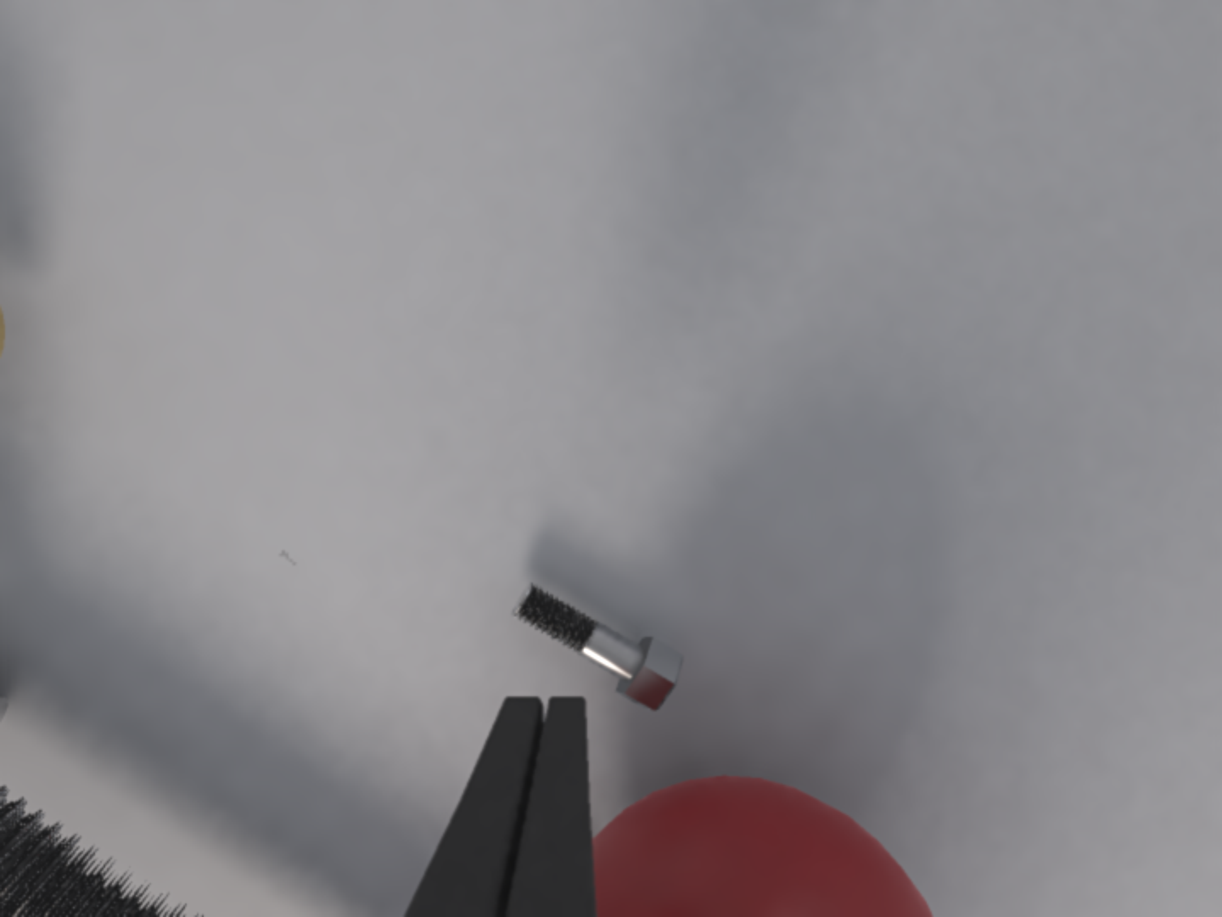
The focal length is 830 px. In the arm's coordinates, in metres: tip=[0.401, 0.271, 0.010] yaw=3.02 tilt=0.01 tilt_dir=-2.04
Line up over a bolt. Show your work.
Bolt: at (606, 647)
Going straight down, the gripper lands at: (569, 636)
Gap right in the picture: about 0.005 m
Gap up in the picture: about -0.001 m
Picture right, in the arm's axes = (cos(yaw), sin(yaw)) = (cos(3.02), sin(3.02)) = (-0.993, 0.121)
Picture up, in the arm's axes = (-sin(yaw), cos(yaw)) = (-0.121, -0.993)
Move = gap right * picture right + gap up * picture up = 0.005 * (-0.993, 0.121) + (-0.001) * (-0.121, -0.993) = (-0.005, 0.002) m
New position = tip + move = (0.401, 0.271) + (-0.005, 0.002) = (0.396, 0.273) m
Distance to move = sqrt((-0.005)^2 + 0.002^2) = 0.005 m
Lined up before moving (within 0.02 m)? 0.005 < 0.02, so yes
